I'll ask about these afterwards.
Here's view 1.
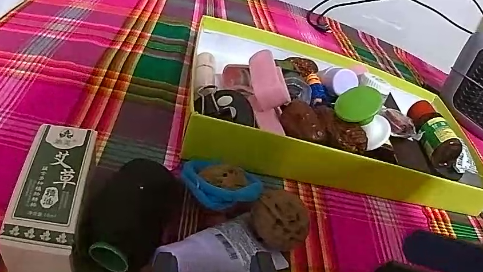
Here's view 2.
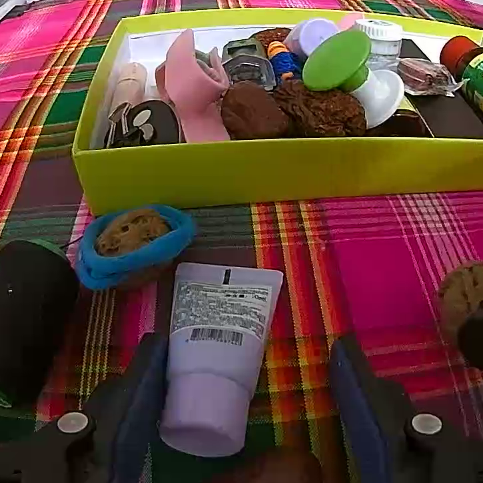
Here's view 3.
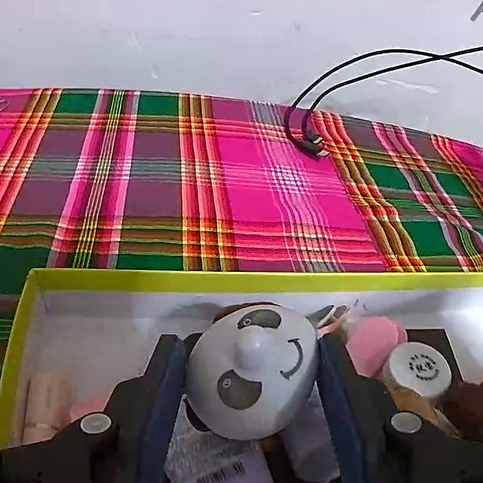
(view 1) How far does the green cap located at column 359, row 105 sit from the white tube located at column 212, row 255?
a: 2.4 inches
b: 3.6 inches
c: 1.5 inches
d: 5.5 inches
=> d
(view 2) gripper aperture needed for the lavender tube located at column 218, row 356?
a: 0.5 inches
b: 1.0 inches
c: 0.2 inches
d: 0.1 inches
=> b
